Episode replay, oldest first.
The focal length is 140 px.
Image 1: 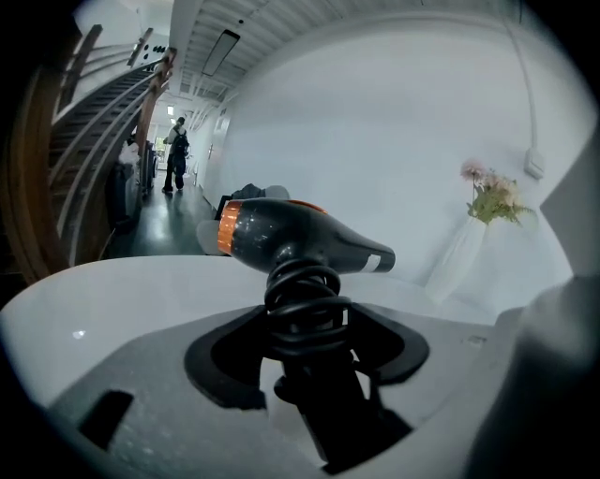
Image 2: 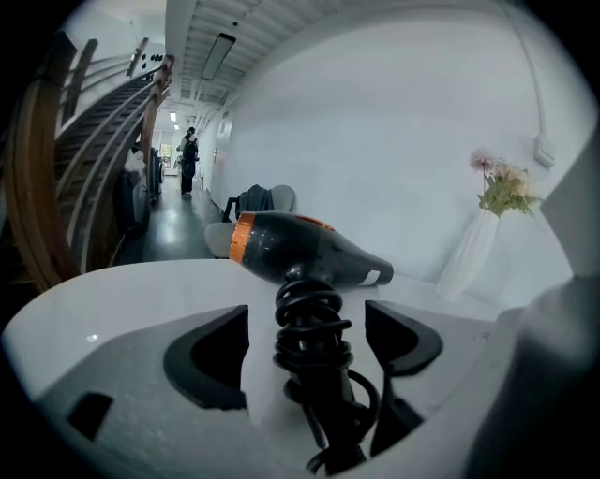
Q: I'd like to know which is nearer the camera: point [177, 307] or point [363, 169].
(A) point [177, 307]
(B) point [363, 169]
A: A
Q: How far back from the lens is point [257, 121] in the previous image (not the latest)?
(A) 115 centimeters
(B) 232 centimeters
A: A
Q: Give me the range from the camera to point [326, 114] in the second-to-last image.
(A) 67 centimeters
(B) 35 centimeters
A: A
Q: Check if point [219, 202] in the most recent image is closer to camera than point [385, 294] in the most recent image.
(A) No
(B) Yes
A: A
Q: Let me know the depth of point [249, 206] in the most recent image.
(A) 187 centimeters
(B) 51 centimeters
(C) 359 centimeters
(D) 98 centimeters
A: D
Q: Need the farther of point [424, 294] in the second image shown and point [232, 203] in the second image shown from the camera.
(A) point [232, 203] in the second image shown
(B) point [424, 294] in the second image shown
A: A
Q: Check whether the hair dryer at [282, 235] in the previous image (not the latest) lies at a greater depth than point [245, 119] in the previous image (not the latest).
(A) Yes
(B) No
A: B
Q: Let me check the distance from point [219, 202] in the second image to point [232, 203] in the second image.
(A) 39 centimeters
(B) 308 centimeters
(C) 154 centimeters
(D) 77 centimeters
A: C
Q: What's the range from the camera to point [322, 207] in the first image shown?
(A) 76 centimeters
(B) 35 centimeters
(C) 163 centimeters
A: A
